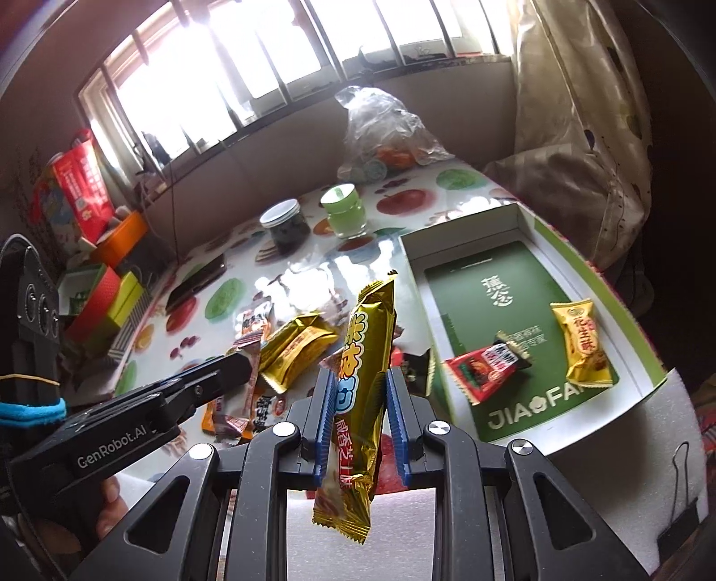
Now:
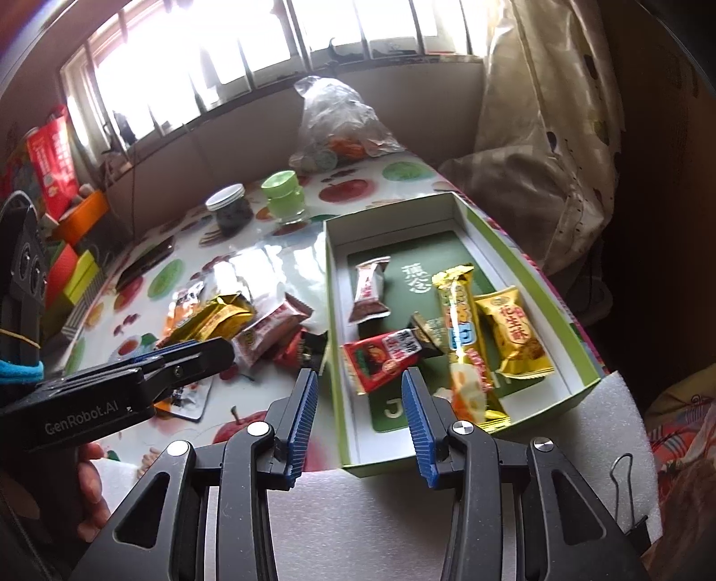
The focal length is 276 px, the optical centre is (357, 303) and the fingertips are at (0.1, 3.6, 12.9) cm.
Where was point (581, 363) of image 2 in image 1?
[652, 367]
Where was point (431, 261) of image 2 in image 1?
[507, 273]
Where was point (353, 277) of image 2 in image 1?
[435, 293]
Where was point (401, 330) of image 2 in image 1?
[496, 345]
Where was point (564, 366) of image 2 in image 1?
[637, 372]
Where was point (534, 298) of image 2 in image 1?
[607, 307]
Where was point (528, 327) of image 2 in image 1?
[596, 339]
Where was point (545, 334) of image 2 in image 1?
[617, 342]
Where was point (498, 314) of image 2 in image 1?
[572, 324]
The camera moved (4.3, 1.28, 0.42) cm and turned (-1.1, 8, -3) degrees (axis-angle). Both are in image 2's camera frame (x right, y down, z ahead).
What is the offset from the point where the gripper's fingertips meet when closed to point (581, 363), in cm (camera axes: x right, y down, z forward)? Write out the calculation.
Match in image 1: (652, 367)
Lens distortion: too large to triangulate
Estimated depth ≈ 12.0 cm
Right of the camera ≈ 13.3 cm
Down from the camera ≈ 3.5 cm
Offset = (right, down, depth) - fingertips = (13.3, 3.5, 12.0) - (0.1, 3.6, 12.9) = (13.2, -0.1, -0.9) cm
Would closing now pinch that exact spot? no
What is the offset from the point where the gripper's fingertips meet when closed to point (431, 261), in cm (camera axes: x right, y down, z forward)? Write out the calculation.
Match in image 1: (507, 273)
Lens distortion: too large to triangulate
Estimated depth ≈ 25.2 cm
Right of the camera ≈ 7.1 cm
Down from the camera ≈ -4.0 cm
Offset = (right, down, depth) - fingertips = (7.1, -4.0, 25.2) - (0.1, 3.6, 12.9) = (7.0, -7.6, 12.3) cm
Would closing now pinch that exact spot? no
